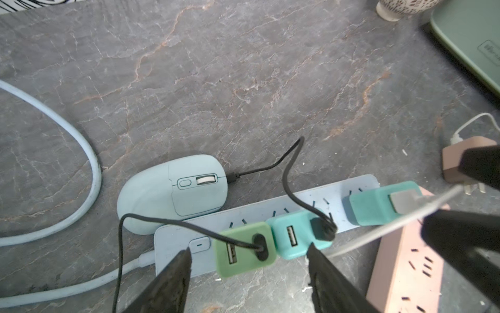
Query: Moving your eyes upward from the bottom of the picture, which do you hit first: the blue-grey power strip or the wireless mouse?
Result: The blue-grey power strip
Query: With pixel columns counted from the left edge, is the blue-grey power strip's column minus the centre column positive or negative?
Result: Negative
